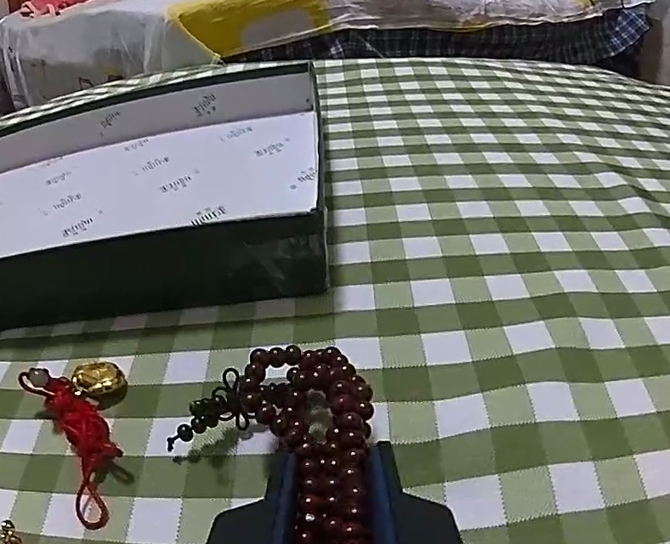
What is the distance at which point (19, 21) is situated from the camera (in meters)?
1.657

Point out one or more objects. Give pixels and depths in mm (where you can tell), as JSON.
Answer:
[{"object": "bunched dark-red bead strand", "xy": [326, 434]}, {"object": "green tray", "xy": [75, 281], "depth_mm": 189}]

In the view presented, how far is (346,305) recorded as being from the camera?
0.187 metres

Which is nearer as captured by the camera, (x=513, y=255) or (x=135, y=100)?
(x=513, y=255)

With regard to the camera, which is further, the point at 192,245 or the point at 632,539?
the point at 192,245

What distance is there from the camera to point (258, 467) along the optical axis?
13.5cm

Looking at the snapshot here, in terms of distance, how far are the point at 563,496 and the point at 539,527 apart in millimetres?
12

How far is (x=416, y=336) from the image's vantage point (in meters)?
0.172

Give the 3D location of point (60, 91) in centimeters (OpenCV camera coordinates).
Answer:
(-63.8, -44.5, 106.0)

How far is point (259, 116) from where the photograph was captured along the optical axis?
356mm

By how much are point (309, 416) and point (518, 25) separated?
1014mm

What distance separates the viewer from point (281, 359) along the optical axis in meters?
0.143

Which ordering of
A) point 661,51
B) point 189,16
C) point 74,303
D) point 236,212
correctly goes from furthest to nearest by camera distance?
point 661,51 → point 189,16 → point 236,212 → point 74,303

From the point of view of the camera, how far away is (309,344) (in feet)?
0.565

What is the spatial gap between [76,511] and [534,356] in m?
0.147

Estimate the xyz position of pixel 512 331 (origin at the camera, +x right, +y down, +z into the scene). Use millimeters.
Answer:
(60, 19, 170)

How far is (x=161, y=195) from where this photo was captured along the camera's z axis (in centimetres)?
27.1

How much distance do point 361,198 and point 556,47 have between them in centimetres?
103.6
